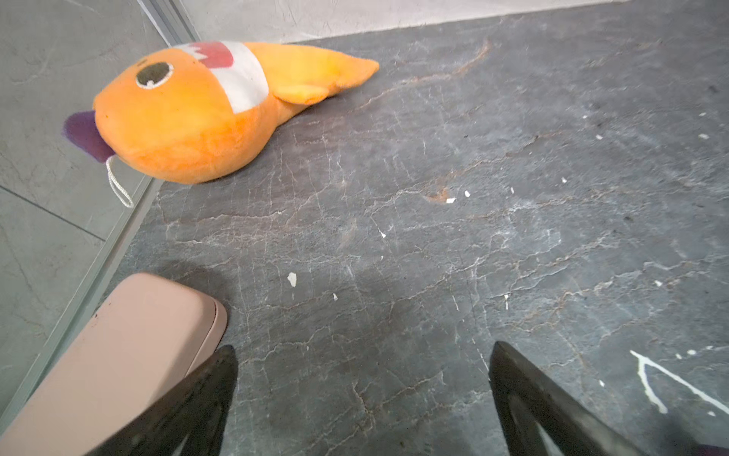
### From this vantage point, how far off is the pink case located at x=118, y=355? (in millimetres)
139 mm

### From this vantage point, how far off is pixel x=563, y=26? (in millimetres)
296 mm

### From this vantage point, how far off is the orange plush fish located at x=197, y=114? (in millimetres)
176 mm

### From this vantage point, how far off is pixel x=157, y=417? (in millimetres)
65 mm

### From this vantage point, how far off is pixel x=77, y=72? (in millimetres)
273 mm

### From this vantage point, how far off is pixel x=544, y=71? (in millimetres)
260 mm

